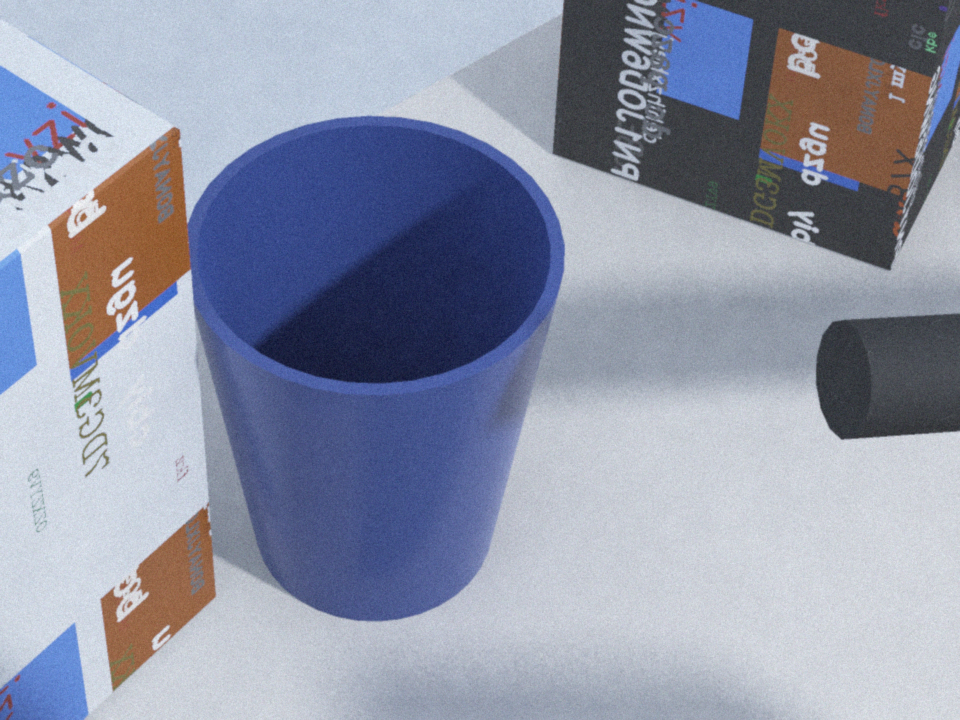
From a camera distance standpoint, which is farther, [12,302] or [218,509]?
[218,509]

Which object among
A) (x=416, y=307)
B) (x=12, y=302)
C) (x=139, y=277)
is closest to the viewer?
(x=12, y=302)

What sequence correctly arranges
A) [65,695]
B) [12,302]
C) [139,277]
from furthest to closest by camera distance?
[65,695] > [139,277] > [12,302]

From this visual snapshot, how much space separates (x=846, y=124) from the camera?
2.131ft

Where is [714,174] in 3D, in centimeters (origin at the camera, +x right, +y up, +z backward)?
(6.0, 4.8, -68.2)

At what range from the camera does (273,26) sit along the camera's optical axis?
1918 millimetres

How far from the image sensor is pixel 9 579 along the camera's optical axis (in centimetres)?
52.6

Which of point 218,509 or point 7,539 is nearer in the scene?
point 7,539

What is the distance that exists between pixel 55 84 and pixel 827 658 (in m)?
0.223

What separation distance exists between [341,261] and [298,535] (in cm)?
6.4

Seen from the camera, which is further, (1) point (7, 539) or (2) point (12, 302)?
(1) point (7, 539)

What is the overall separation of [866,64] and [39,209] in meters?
0.236

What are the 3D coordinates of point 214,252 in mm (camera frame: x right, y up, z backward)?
(-56, 23, -563)

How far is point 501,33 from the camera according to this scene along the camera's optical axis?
1.921 m

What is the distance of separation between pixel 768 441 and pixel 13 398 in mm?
216

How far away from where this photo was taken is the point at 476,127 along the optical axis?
709 mm

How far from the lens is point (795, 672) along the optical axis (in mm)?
598

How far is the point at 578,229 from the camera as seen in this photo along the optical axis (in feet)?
2.250

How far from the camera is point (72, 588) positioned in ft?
1.800

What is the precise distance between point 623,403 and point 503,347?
0.119 m

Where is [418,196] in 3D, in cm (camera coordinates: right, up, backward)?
(-1.4, 3.6, -58.5)

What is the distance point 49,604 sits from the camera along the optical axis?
0.544 m

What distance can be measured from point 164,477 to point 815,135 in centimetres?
19.7
